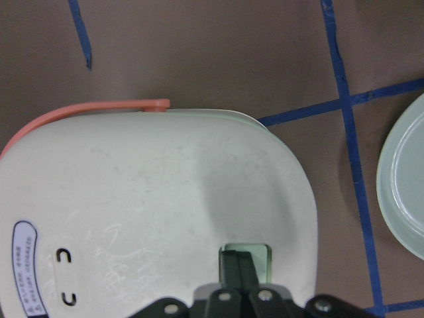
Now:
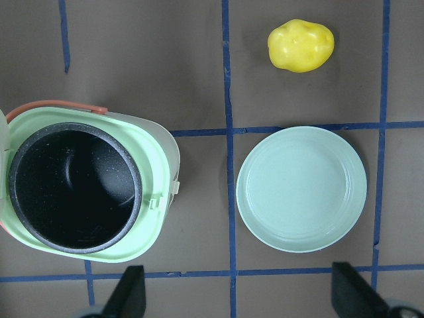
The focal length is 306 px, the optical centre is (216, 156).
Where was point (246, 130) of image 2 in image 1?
[372, 95]
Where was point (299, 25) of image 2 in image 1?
out of view
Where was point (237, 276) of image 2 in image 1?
[387, 314]
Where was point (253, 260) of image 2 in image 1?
[409, 287]
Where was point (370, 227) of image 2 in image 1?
out of view
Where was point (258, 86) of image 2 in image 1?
[383, 19]
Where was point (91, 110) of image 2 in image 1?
[143, 109]
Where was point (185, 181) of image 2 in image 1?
hidden
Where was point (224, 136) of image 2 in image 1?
[339, 111]
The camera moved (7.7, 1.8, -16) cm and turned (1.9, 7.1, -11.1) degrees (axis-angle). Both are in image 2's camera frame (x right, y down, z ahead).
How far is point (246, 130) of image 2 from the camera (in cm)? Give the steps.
Same point in image 1: (372, 95)
Lens distortion: small
With the camera's turn undone = (372, 95) rotated by (-1.9, -7.1, 11.1) degrees = (334, 134)
Parallax in x = 334 − 246 = 88 px
Pixels from centre = 334 − 216 = 118 px
Depth = (focal length × move right − pixels from centre × move ahead) / parallax = (306 × 7.7 − 118 × (-16)) / 88 = (2356.2 − (-1888)) / 88 = 4244.2 / 88 = 48.2 cm
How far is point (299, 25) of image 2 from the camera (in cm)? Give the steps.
Same point in image 1: out of view, so can't triangulate
Depth by eye ≈ 41.7 cm
